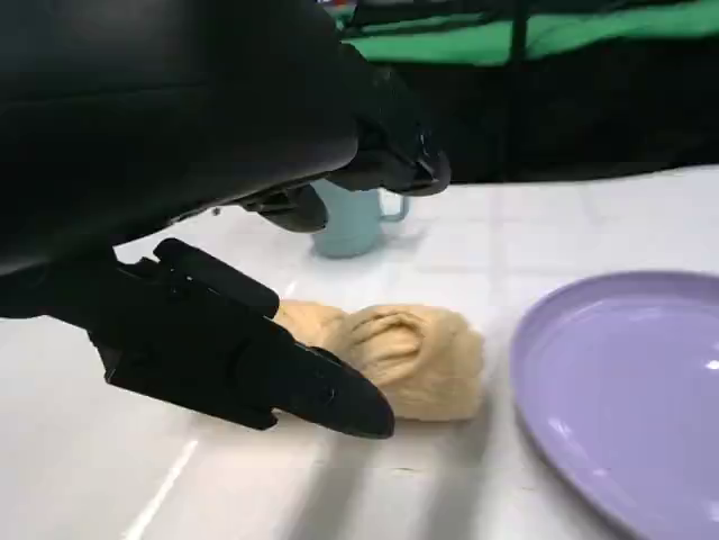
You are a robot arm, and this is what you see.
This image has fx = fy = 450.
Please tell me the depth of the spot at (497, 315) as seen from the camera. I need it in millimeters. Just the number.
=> 324
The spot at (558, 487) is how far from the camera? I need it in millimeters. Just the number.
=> 212
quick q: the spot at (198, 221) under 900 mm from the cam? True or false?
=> True.
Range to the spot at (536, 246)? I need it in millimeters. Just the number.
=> 392
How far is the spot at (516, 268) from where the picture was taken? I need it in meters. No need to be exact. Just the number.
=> 0.37
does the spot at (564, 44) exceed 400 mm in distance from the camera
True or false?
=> True.
